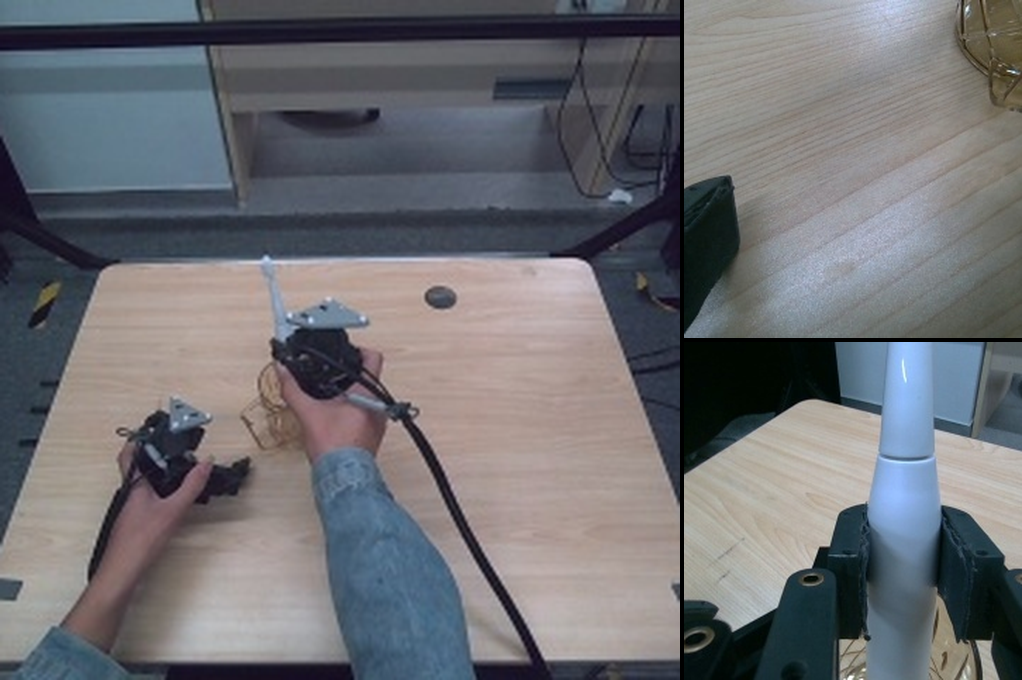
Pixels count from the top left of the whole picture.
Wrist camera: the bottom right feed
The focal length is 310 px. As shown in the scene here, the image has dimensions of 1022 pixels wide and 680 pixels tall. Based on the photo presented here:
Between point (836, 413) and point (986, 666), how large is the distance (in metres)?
0.381

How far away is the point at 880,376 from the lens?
4.711 ft

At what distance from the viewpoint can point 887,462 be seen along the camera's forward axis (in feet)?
0.270

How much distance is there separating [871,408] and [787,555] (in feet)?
4.659

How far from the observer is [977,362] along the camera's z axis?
45.53 inches

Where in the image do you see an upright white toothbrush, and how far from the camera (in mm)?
(901, 554), 86 mm

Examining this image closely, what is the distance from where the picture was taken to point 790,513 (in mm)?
318

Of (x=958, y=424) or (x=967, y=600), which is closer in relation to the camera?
(x=967, y=600)

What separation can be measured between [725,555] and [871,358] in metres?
1.355

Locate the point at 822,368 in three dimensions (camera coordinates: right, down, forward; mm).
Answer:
(-125, -604, 1299)

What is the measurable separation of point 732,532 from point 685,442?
4.115ft

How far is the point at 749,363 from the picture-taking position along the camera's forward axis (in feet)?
4.702

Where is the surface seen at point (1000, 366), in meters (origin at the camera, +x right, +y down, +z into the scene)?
(0.570, -0.559, 1.137)

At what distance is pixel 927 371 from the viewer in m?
0.075

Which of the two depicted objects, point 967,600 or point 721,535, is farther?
point 721,535

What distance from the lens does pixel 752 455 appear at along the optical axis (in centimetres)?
40.4

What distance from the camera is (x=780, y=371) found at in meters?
1.357

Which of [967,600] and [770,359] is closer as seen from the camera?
[967,600]
